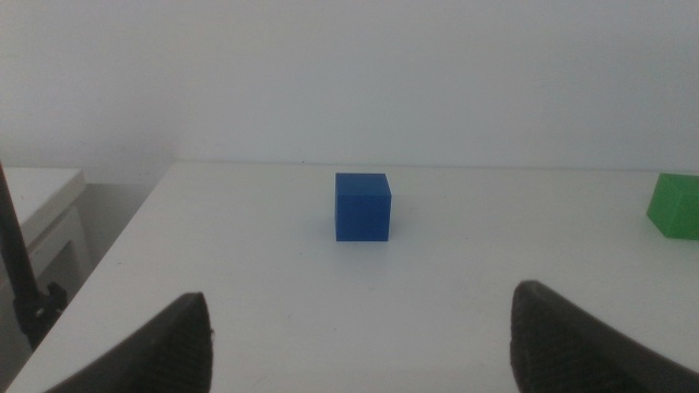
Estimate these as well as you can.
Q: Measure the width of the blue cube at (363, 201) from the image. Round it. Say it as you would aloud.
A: Five centimetres
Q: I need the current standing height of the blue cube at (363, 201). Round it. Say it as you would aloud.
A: Five centimetres
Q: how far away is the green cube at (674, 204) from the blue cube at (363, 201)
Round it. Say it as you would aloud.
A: Thirty-one centimetres
